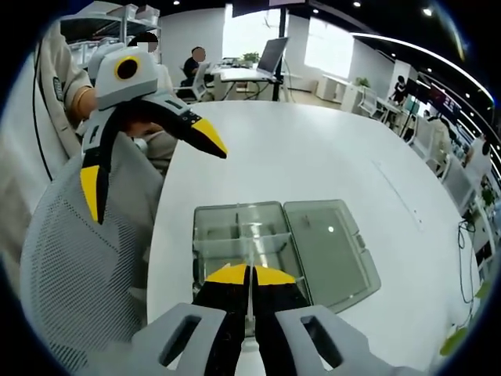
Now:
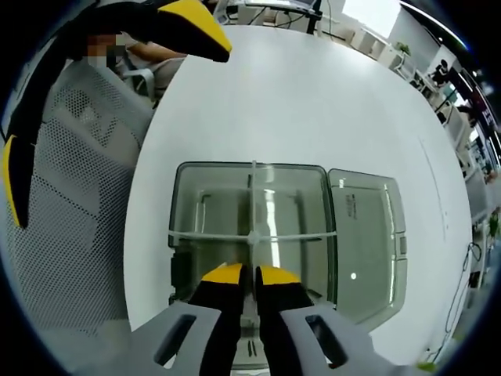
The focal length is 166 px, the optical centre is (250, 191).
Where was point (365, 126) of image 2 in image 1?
[320, 170]
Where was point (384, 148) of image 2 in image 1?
[338, 181]
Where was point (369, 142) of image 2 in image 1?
[323, 181]
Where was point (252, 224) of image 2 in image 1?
[242, 248]
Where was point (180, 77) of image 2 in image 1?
[179, 151]
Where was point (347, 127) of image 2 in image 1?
[303, 174]
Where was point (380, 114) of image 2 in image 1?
[333, 156]
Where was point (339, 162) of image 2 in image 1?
[298, 200]
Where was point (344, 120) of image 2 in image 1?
[301, 170]
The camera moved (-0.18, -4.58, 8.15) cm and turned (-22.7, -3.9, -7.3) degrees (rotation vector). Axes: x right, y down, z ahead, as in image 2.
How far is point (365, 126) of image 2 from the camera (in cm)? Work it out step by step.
Same point in image 1: (320, 170)
Lens distortion: too large to triangulate
Depth by eye ≈ 21.0 cm
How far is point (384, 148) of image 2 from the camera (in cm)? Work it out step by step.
Same point in image 1: (338, 181)
Lens distortion: too large to triangulate
Depth by eye ≈ 19.9 cm
